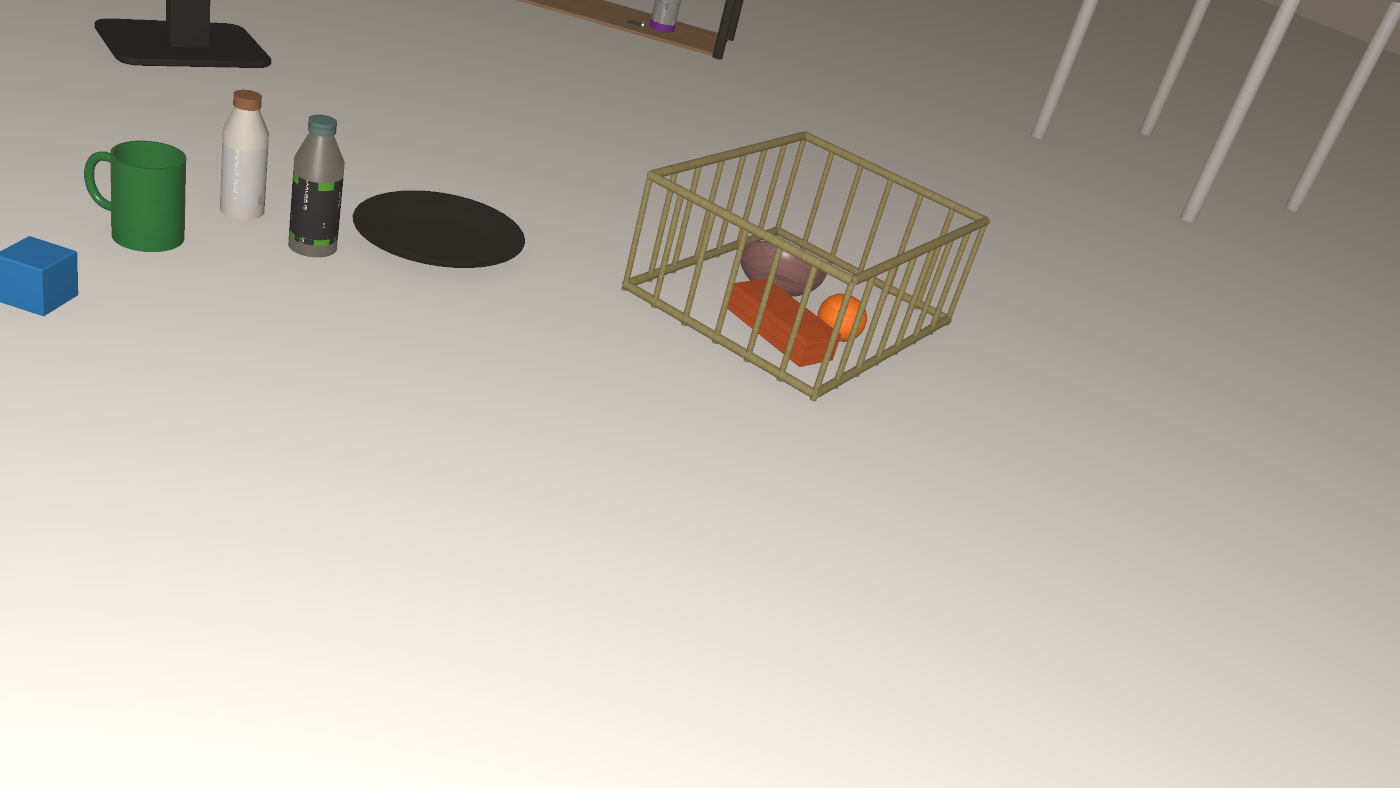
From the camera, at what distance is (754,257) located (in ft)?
5.416

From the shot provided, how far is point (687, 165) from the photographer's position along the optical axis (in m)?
1.492

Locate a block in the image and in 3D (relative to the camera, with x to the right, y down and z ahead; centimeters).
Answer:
(38, 275), at (-62.4, -11.2, 116.7)

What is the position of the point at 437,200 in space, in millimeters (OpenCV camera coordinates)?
(-335, -247, 1580)

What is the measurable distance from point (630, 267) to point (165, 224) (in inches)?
20.50

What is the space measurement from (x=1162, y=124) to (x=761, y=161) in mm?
1615

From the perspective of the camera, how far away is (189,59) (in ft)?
5.895

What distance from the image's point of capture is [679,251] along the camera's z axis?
157.9cm

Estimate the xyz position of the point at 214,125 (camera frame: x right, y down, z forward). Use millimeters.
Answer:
(-647, -358, 1649)

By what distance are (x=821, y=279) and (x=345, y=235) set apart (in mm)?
593

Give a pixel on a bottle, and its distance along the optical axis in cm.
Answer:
(316, 190), 136.8 cm

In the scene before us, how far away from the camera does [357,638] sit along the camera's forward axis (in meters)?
0.934

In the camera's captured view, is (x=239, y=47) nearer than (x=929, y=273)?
No

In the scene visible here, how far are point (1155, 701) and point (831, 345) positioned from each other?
0.494 meters

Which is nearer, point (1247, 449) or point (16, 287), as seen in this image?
point (16, 287)

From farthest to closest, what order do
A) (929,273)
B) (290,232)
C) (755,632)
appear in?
(929,273), (290,232), (755,632)

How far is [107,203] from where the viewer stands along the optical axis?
53.14 inches

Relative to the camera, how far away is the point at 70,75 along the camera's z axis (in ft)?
5.501

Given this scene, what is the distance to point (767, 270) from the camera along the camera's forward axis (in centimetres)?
165.7
